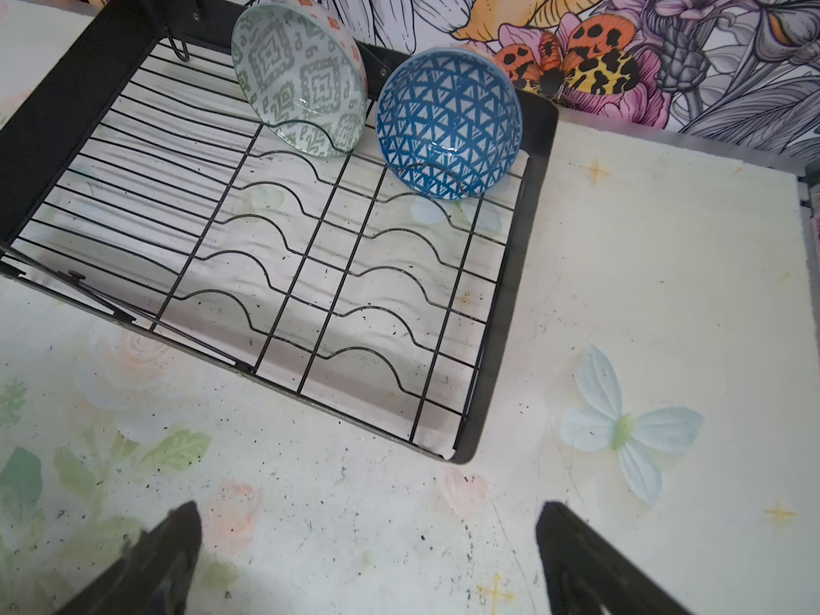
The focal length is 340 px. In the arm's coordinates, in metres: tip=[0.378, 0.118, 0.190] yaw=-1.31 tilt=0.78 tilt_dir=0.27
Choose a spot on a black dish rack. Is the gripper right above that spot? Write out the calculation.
Black dish rack: pixel (47, 134)
Going straight down, the gripper lands at: (368, 472)
Error right in the image ≈ -0.273 m
Error up in the image ≈ 0.256 m
Image right, in the arm's axes = (cos(yaw), sin(yaw)) = (cos(-1.31), sin(-1.31)) = (0.258, -0.966)
Image up, in the arm's axes = (-sin(yaw), cos(yaw)) = (0.966, 0.258)
Move = error right * image right + error up * image up = -0.273 * (0.258, -0.966) + 0.256 * (0.966, 0.258) = (0.177, 0.330) m
Goal = tip + move = (0.378, 0.118) + (0.177, 0.330) = (0.555, 0.448) m
Length of the move = sqrt(0.177^2 + 0.330^2) = 0.374 m
Lined up (within 0.02 m)? 0.374 >= 0.02, so no
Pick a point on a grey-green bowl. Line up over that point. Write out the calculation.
Grey-green bowl: pixel (299, 80)
Going straight down, the gripper lands at: (368, 472)
Error right in the image ≈ -0.067 m
Error up in the image ≈ 0.327 m
Image right, in the arm's axes = (cos(yaw), sin(yaw)) = (cos(-1.31), sin(-1.31)) = (0.258, -0.966)
Image up, in the arm's axes = (-sin(yaw), cos(yaw)) = (0.966, 0.258)
Move = error right * image right + error up * image up = -0.067 * (0.258, -0.966) + 0.327 * (0.966, 0.258) = (0.299, 0.149) m
Goal = tip + move = (0.378, 0.118) + (0.299, 0.149) = (0.677, 0.267) m
Length of the move = sqrt(0.299^2 + 0.149^2) = 0.334 m
Already lined up (within 0.02 m)? 0.334 >= 0.02, so no
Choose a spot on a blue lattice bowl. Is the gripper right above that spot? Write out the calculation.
Blue lattice bowl: pixel (447, 122)
Going straight down, the gripper lands at: (368, 472)
Error right in the image ≈ 0.070 m
Error up in the image ≈ 0.274 m
Image right, in the arm's axes = (cos(yaw), sin(yaw)) = (cos(-1.31), sin(-1.31)) = (0.258, -0.966)
Image up, in the arm's axes = (-sin(yaw), cos(yaw)) = (0.966, 0.258)
Move = error right * image right + error up * image up = 0.070 * (0.258, -0.966) + 0.274 * (0.966, 0.258) = (0.283, 0.003) m
Goal = tip + move = (0.378, 0.118) + (0.283, 0.003) = (0.661, 0.121) m
Length of the move = sqrt(0.283^2 + 0.003^2) = 0.283 m
Lined up (within 0.02 m)? 0.283 >= 0.02, so no
